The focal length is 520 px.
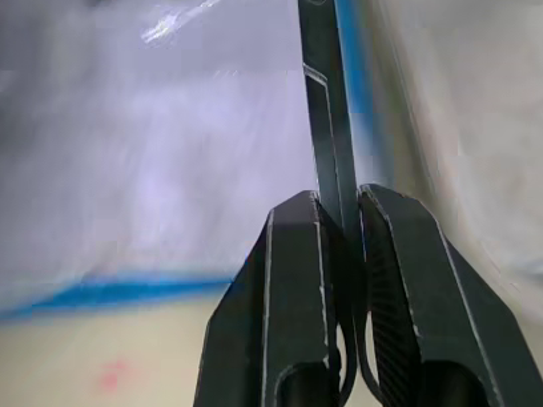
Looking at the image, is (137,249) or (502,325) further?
(137,249)

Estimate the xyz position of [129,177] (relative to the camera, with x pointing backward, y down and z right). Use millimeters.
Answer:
(-179, -9, -48)

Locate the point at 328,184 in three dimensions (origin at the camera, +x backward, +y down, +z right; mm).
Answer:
(-95, -4, 10)

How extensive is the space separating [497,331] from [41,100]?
0.167m

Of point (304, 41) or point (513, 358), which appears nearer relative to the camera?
point (513, 358)

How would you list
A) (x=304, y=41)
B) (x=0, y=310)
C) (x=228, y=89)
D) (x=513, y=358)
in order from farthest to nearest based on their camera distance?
(x=228, y=89), (x=0, y=310), (x=304, y=41), (x=513, y=358)

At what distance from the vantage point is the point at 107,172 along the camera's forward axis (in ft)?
0.584

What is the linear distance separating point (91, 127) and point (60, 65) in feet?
0.086

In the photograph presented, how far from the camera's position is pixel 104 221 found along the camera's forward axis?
17.4 cm

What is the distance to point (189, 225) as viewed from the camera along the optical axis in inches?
7.02

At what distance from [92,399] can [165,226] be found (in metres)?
0.058

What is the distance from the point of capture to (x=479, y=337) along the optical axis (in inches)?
2.42

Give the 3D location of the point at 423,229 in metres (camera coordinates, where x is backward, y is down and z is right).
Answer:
(-0.075, 0.004, 0.022)

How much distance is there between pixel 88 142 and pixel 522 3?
21.2 cm

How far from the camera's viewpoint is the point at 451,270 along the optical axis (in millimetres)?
69

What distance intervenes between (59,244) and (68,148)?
0.033m

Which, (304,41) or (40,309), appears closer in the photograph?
(304,41)

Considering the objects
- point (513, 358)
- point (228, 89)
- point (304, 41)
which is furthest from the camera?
point (228, 89)

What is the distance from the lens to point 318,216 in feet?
0.265

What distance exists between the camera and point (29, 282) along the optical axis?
0.165 metres

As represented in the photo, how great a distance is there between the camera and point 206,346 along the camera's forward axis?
64 mm

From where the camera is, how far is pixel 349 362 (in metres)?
0.084
